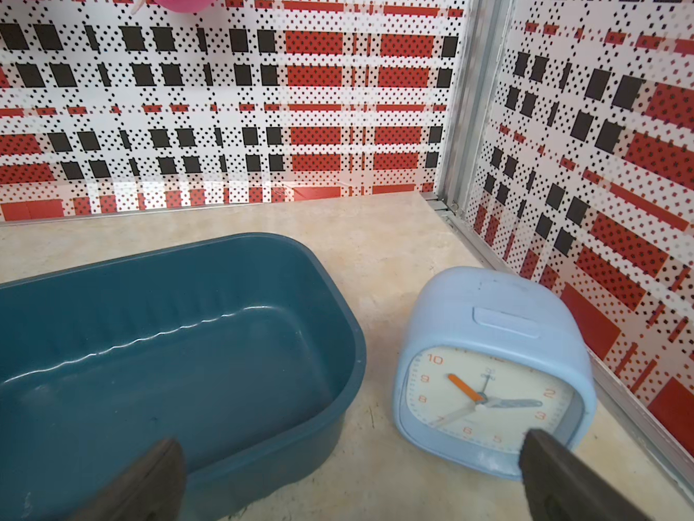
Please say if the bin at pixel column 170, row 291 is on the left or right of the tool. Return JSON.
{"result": "left"}

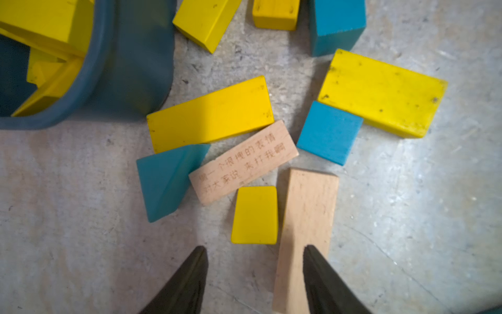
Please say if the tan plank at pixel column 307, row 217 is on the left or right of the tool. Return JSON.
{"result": "right"}

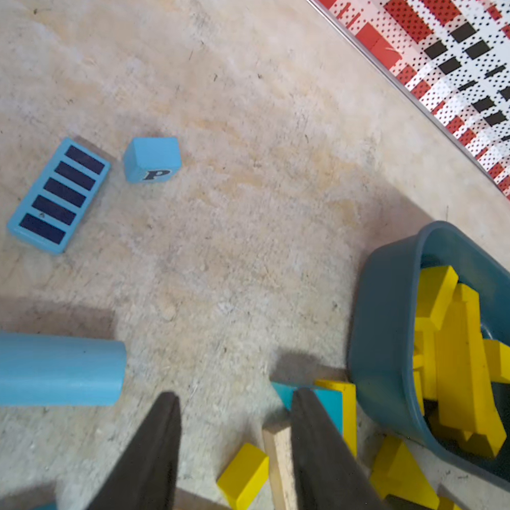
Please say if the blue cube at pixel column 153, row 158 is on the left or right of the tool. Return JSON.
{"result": "left"}

